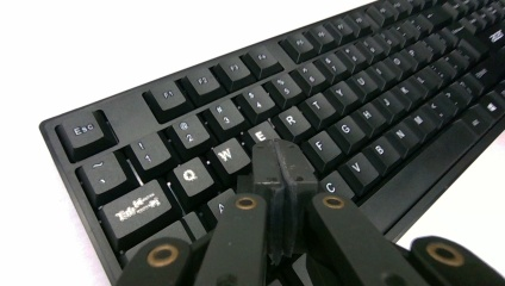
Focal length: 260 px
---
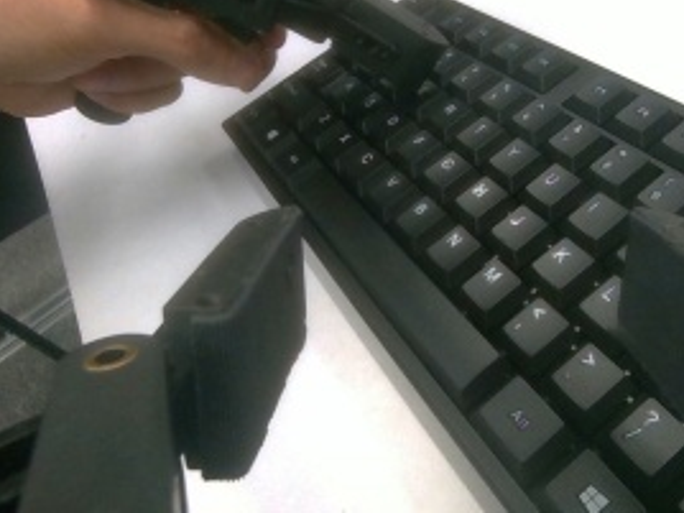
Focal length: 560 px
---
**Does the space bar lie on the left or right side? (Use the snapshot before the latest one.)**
right

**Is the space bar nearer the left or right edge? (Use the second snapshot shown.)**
right

